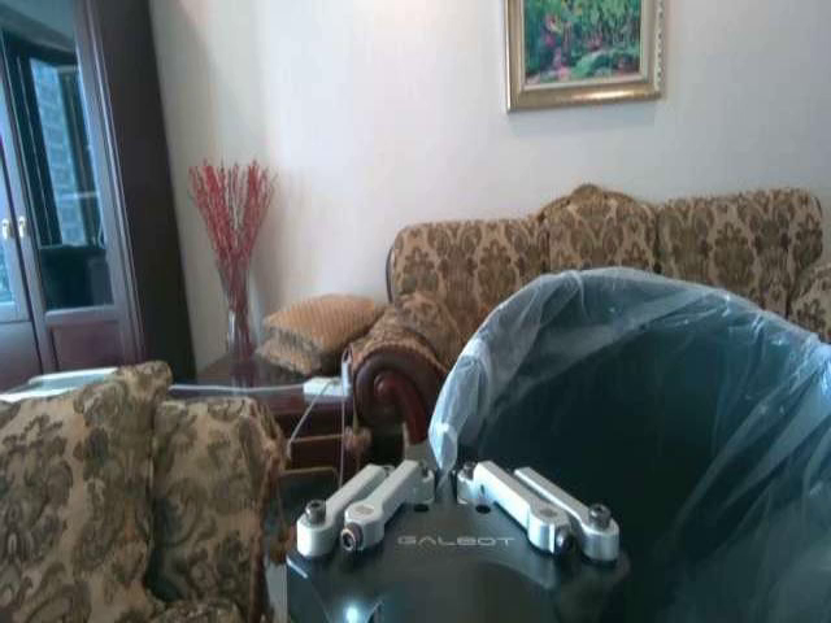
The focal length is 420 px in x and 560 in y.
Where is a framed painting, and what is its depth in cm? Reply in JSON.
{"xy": [575, 51], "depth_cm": 221.7}
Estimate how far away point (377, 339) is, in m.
1.511
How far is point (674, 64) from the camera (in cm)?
223.6
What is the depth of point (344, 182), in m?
2.291
